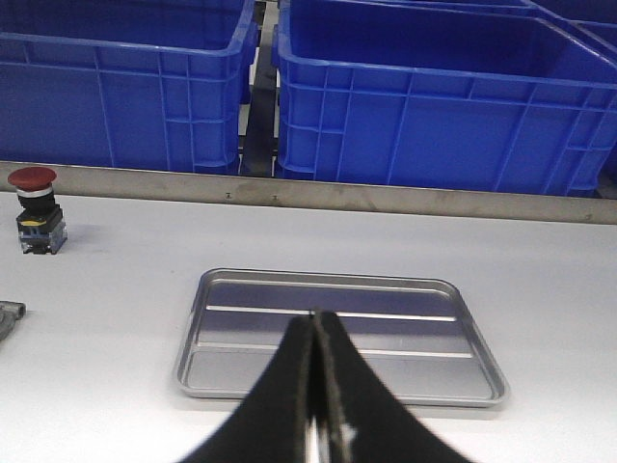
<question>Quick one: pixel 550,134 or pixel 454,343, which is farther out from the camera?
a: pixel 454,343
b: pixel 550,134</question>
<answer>b: pixel 550,134</answer>
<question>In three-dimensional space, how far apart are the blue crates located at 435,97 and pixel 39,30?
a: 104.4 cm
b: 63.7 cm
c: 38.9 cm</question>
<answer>b: 63.7 cm</answer>
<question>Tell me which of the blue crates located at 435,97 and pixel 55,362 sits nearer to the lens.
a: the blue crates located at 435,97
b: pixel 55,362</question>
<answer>b: pixel 55,362</answer>
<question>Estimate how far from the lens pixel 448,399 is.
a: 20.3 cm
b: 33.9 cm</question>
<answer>b: 33.9 cm</answer>
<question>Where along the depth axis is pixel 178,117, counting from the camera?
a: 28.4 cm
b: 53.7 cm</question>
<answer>b: 53.7 cm</answer>
